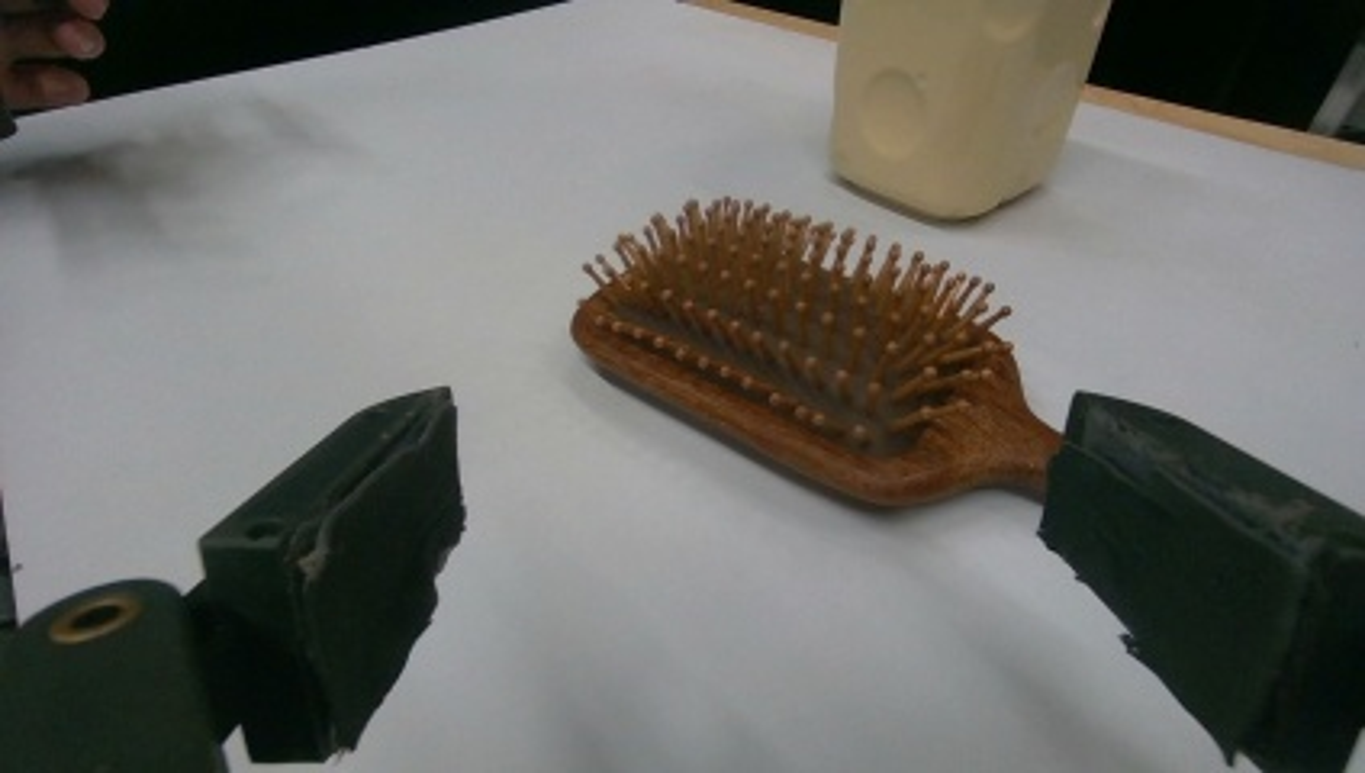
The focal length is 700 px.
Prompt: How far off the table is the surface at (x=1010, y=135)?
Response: Roughly 3.8 centimetres.

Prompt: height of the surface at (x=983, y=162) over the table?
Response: Roughly 2.9 centimetres.

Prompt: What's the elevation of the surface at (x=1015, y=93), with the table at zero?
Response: Roughly 5.5 centimetres.

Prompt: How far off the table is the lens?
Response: Roughly 14.4 centimetres.

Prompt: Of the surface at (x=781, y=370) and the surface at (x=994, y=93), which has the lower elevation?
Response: The surface at (x=781, y=370).

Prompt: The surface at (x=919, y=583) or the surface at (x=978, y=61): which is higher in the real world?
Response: The surface at (x=978, y=61).

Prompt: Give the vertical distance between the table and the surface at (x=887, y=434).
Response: Roughly 1.7 centimetres.

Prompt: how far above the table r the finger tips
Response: Roughly 6.6 centimetres.

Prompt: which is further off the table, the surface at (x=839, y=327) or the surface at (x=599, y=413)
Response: The surface at (x=839, y=327).

